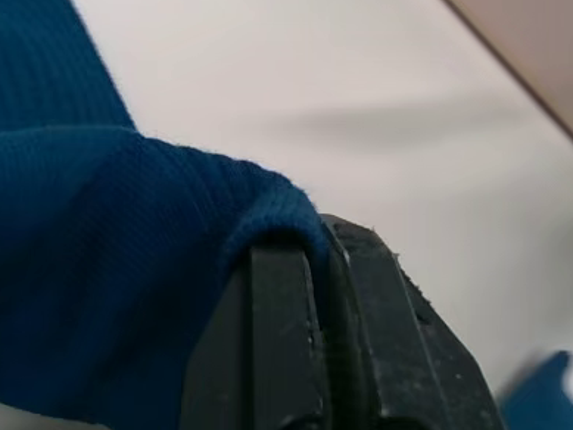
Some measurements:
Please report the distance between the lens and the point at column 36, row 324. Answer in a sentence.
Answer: The point at column 36, row 324 is at a depth of 0.102 m.
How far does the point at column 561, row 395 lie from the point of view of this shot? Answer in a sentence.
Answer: From where the picture was taken, the point at column 561, row 395 is about 0.197 m away.
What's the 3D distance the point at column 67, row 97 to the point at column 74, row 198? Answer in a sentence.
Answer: The point at column 67, row 97 and the point at column 74, row 198 sit about 0.052 m from each other.
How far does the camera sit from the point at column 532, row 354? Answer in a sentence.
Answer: In this image, the depth of the point at column 532, row 354 is roughly 0.204 m.
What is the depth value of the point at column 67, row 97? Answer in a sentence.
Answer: Relative to the camera, the point at column 67, row 97 sits at a depth of 0.139 m.
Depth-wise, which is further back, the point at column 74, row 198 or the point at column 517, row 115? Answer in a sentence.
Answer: Between the point at column 74, row 198 and the point at column 517, row 115, the more distant from the lens is the point at column 517, row 115.
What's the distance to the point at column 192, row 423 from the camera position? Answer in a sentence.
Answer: Judging by eye, the point at column 192, row 423 is 0.057 m from the camera.
